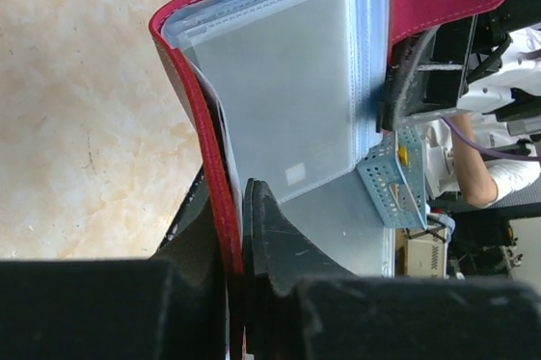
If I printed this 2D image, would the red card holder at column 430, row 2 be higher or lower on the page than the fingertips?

Higher

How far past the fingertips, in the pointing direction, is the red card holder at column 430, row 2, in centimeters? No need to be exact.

Around 6cm

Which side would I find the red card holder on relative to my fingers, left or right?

Right

